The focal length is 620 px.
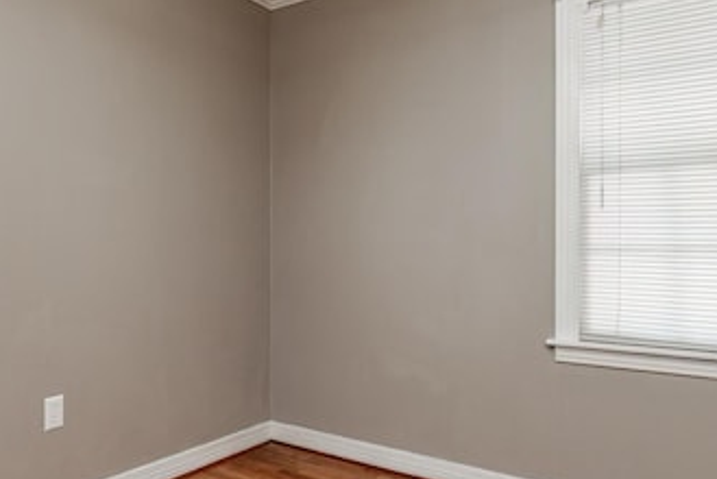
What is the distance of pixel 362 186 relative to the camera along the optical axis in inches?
132

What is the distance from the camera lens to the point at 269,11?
3.67 meters

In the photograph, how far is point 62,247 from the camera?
239 cm

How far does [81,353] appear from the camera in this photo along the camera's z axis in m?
2.47

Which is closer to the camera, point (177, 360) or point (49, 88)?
point (49, 88)

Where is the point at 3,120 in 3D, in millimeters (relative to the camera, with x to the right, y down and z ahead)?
(-1356, -455, 2165)

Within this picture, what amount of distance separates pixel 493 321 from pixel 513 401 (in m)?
0.37

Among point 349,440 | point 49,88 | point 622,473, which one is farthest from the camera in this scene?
point 349,440

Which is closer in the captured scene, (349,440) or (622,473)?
(622,473)

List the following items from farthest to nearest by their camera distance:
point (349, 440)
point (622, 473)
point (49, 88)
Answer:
point (349, 440) > point (622, 473) > point (49, 88)

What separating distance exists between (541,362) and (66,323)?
6.85 feet

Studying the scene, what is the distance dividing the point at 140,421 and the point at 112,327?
0.49 meters

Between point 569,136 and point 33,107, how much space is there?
226cm

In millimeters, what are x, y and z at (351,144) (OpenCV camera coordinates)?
(-59, -512, 3396)

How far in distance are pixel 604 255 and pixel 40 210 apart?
7.76ft

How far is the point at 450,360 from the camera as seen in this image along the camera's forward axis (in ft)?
10.2

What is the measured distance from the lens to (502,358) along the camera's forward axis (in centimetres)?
299

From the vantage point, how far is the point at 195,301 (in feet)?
10.2

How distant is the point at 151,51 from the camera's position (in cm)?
284

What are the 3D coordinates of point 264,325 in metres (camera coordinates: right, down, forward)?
(-0.57, 0.51, 3.61)

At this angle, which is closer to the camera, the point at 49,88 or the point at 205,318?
the point at 49,88

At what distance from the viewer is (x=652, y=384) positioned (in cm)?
272

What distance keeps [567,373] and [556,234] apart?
610mm
